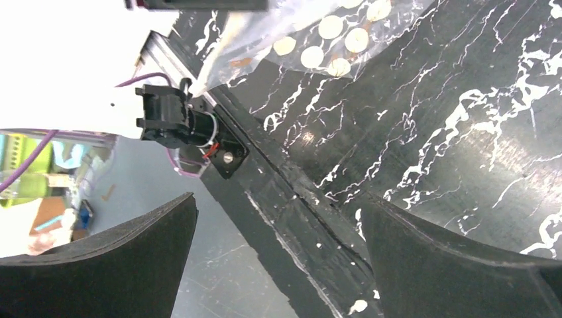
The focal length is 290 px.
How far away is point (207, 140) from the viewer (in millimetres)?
510

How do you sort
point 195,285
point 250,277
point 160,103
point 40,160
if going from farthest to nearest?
point 40,160
point 195,285
point 250,277
point 160,103

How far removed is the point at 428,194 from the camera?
333 mm

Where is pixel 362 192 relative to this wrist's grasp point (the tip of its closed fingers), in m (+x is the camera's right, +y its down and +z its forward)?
(0.108, 0.021, 0.227)

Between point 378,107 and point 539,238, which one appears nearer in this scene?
point 539,238

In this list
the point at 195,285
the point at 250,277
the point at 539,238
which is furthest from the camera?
the point at 195,285

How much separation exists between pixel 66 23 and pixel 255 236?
55.2 cm

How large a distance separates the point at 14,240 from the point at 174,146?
108.6 cm

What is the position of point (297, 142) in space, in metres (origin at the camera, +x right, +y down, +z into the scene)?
(0.025, -0.030, 0.435)

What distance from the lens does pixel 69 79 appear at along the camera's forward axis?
628 millimetres

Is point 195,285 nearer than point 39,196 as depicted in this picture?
Yes

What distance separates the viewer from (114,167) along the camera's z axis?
0.713 m

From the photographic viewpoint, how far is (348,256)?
0.380 m

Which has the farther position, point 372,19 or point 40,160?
point 40,160

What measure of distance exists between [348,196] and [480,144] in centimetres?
16.2

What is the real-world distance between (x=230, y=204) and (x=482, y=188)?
359mm

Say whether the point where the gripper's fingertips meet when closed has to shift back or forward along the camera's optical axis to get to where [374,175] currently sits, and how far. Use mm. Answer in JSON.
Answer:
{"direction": "forward", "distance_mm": 219}

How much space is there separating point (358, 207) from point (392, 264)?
0.277 meters

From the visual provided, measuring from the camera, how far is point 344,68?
0.387m

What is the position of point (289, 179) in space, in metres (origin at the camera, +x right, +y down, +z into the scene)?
(0.013, 0.026, 0.439)

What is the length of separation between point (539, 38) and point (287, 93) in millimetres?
301

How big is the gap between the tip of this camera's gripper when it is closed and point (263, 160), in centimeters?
32.2

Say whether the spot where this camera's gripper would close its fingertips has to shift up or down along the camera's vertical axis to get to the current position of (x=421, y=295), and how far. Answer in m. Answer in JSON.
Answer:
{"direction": "down", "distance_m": 0.021}

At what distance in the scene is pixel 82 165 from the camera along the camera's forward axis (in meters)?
0.807

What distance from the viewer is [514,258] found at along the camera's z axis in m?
0.069

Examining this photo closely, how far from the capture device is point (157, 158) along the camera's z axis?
620 millimetres

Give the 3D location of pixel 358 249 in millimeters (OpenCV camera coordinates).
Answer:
(100, 114, 374)
